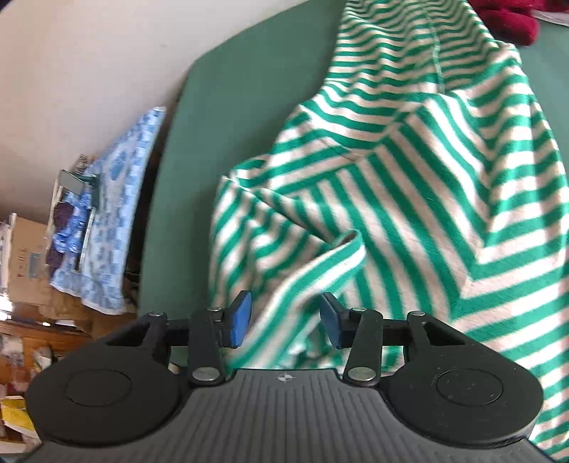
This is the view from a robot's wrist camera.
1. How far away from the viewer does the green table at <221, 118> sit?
32.1cm.
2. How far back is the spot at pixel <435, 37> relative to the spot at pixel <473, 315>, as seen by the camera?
4.8cm.
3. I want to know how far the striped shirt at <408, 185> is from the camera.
15.4cm.
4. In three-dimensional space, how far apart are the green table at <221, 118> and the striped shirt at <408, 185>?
26.5cm.
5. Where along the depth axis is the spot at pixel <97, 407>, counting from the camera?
3.6cm.
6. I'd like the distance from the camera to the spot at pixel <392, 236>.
15.1cm.
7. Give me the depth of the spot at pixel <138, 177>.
45.0cm.
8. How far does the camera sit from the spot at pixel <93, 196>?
53.9cm.
